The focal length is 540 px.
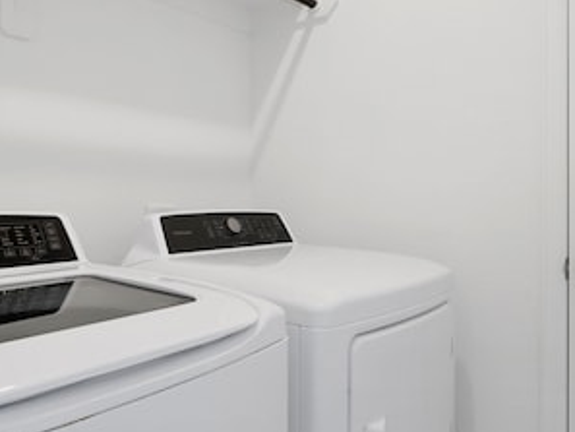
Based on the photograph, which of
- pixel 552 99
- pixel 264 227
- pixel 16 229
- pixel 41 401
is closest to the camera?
pixel 41 401

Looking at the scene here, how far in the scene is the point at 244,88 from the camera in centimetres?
209

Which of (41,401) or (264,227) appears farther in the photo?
(264,227)

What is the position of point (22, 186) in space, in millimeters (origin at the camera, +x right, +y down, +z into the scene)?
(-691, -76, 1381)

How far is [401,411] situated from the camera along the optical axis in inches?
45.3

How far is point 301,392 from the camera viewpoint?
98 centimetres

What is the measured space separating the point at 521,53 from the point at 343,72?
575 millimetres

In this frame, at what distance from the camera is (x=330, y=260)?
138 centimetres

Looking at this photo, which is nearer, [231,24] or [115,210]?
[115,210]

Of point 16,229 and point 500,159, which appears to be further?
point 500,159

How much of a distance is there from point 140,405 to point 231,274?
0.52 meters

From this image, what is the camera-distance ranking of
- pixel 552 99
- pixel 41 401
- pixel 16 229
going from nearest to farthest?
pixel 41 401, pixel 16 229, pixel 552 99

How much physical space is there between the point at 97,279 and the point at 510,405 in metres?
1.20

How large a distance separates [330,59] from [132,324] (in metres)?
1.40

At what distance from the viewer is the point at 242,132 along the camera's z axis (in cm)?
209

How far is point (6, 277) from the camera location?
3.39ft

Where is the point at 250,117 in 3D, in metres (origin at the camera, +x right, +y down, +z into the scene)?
(-0.15, -0.39, 2.11)

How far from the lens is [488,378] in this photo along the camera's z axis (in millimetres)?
1596

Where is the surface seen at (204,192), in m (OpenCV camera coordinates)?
(-0.30, -0.08, 1.93)

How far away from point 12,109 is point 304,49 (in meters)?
1.02

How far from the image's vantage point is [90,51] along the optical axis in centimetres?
153

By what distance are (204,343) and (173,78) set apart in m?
1.26

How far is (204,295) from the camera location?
3.02 ft
